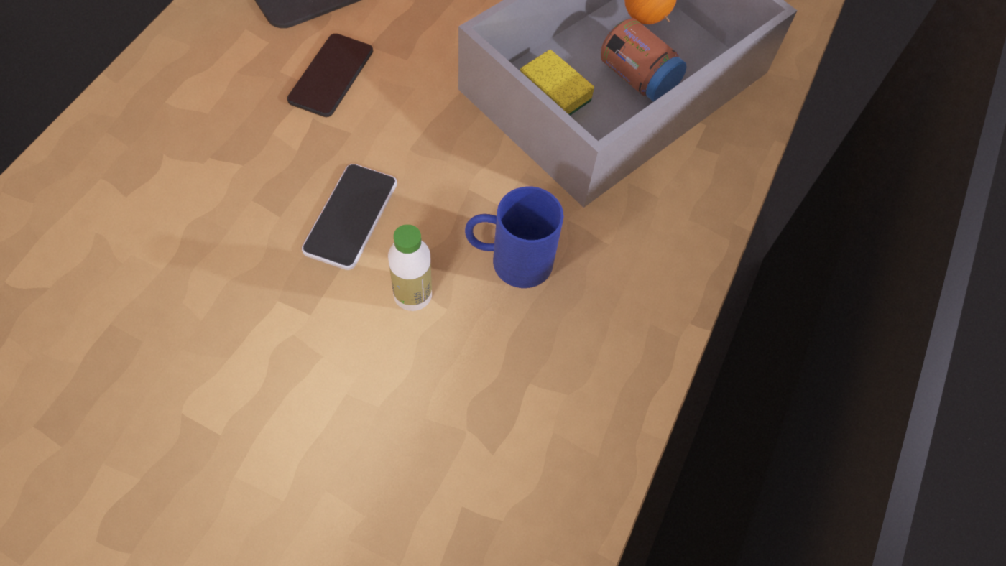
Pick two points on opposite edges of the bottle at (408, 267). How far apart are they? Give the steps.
Real span ≈ 4.5 cm
Edges: (389, 268), (429, 266)
Span in pixels = √((429 - 389)² + (268 - 266)²) = 40 px
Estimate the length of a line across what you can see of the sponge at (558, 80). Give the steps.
Real span ≈ 9.9 cm
Edges: (534, 59), (585, 104)
Span in pixels = √((585 - 534)² + (104 - 59)²) = 68 px
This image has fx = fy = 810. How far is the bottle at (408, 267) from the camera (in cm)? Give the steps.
Depth = focal length · real span / span in pixels = 810 · 4.5 / 40 = 91.1 cm
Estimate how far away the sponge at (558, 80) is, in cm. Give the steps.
Depth = focal length · real span / span in pixels = 810 · 9.9 / 68 = 117.9 cm
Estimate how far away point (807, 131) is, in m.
2.330
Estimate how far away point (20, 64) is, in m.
2.293
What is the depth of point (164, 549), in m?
0.845
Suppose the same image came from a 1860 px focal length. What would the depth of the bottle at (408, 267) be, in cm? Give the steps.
Depth = focal length · real span / span in pixels = 1860 · 4.5 / 40 = 209.2 cm
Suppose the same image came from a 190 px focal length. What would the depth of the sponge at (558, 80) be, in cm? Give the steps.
Depth = focal length · real span / span in pixels = 190 · 9.9 / 68 = 27.7 cm
